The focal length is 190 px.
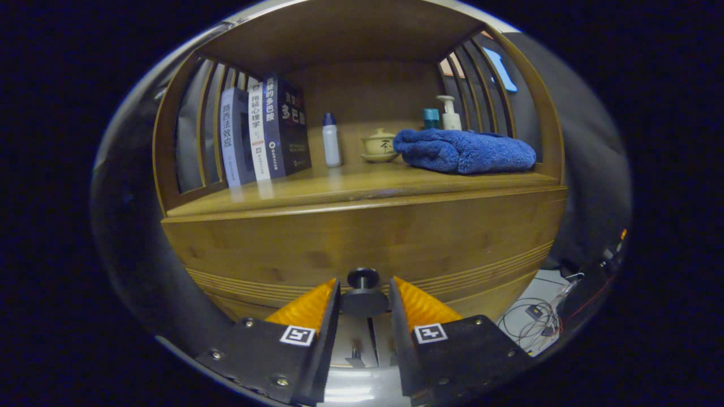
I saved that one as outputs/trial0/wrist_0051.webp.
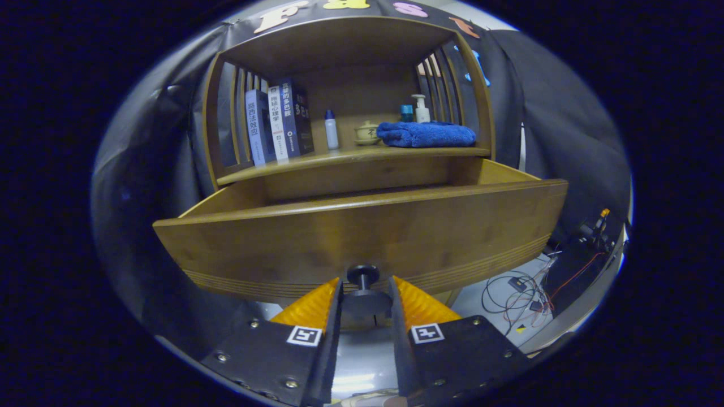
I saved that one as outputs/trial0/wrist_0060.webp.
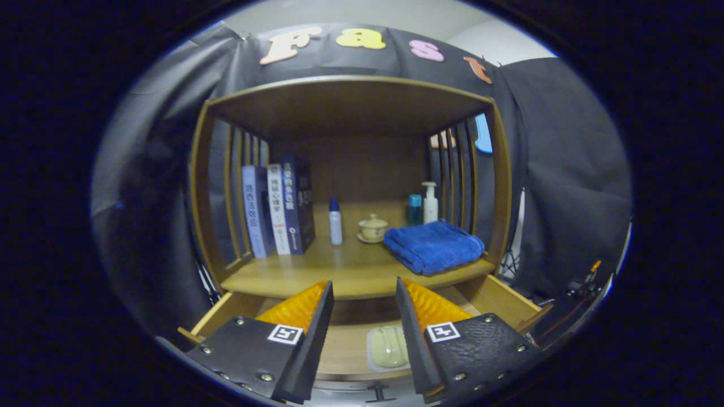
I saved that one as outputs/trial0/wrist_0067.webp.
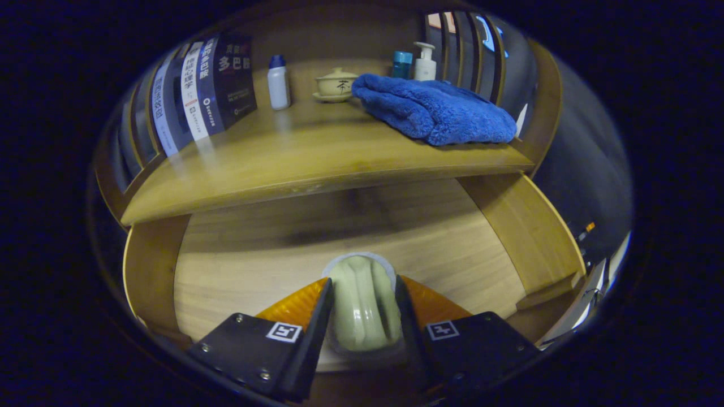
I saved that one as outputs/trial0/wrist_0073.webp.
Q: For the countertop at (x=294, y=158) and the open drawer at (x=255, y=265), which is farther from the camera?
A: The farther one is the open drawer.
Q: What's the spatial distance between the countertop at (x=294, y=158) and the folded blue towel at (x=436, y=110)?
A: About 116 mm.
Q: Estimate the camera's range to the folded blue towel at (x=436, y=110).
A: Roughly 115 mm from the viewpoint.
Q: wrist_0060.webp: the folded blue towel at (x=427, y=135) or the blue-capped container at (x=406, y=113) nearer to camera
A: The folded blue towel is closer.
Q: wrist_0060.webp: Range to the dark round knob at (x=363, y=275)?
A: I'd estimate 146 mm.
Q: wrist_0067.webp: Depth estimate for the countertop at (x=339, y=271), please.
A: About 334 mm from the camera.
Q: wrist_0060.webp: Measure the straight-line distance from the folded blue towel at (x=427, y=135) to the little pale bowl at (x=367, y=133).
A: Close to 224 mm.
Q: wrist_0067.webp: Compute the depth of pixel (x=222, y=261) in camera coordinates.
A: It's roughly 257 mm from the lens.
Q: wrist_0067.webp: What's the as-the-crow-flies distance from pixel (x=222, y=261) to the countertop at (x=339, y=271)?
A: 232 mm
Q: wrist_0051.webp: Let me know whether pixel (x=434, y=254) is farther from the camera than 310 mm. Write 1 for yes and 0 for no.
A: 0
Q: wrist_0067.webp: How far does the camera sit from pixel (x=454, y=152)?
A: Around 450 mm.
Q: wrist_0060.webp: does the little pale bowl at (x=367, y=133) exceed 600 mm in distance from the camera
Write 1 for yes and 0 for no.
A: 0
